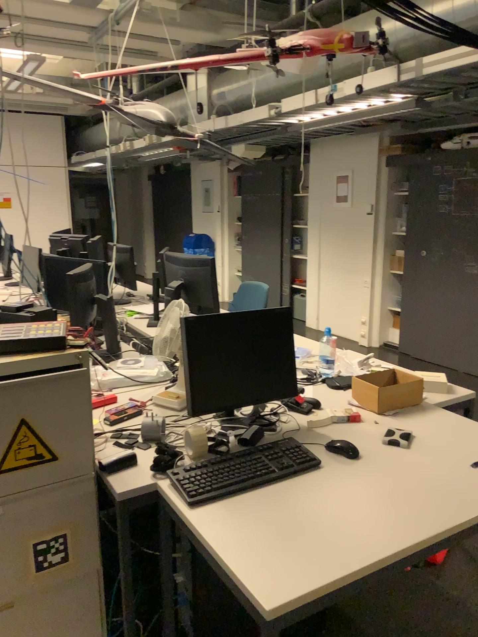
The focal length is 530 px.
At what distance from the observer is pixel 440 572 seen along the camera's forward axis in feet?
7.30

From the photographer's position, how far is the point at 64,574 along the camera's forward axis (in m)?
1.64

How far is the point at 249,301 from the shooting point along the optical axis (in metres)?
3.70

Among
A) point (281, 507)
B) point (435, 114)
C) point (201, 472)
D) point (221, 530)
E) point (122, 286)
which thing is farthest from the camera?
point (122, 286)

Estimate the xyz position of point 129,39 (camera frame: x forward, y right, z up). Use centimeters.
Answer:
(366, -75, 188)

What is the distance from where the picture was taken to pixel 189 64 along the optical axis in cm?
192

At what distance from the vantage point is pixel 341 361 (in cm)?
273

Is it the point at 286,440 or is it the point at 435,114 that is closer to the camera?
the point at 286,440

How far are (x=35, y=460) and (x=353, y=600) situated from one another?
1.37 metres

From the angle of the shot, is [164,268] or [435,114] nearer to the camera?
[164,268]

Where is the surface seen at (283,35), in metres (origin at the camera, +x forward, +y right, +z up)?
(1.97, 0.17, 1.03)

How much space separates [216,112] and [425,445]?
3.34 meters

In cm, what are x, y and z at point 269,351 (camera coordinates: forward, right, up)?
(196, 11, -15)

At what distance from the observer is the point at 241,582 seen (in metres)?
1.15

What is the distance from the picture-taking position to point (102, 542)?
1.79 metres

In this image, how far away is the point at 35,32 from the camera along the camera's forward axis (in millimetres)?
3857

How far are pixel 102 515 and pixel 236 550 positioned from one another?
61 cm

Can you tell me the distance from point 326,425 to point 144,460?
68 centimetres

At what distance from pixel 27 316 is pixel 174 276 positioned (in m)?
1.43

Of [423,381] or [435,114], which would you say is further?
[435,114]

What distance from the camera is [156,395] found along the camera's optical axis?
2.27 meters

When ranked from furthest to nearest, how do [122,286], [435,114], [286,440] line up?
[122,286] → [435,114] → [286,440]

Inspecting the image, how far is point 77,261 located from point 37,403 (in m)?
1.94
